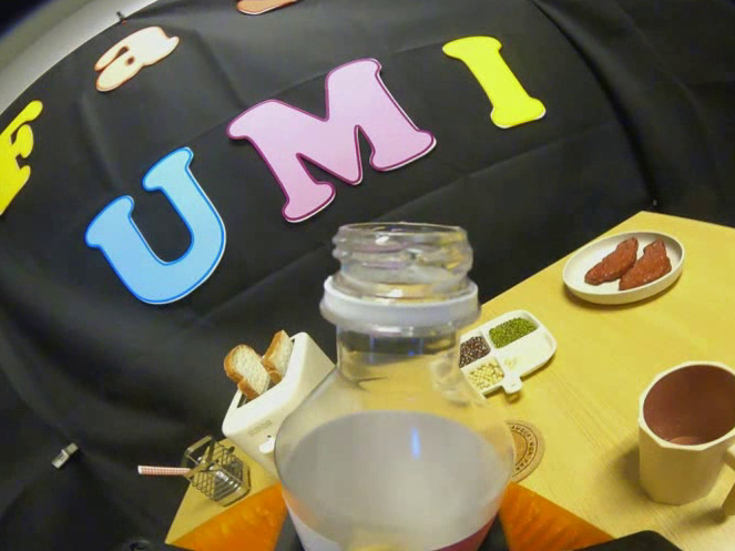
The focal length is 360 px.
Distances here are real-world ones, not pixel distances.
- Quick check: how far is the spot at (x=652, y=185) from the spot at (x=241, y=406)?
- The segment joining the spot at (x=652, y=185) and the spot at (x=241, y=406) has a length of 1170mm.
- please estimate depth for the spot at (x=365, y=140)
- Seen from the camera, the spot at (x=365, y=140) lies at a depth of 697mm.
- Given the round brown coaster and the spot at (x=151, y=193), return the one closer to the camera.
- Of the round brown coaster and the spot at (x=151, y=193), the lower depth value goes to the round brown coaster.
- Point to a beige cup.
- (x=693, y=435)
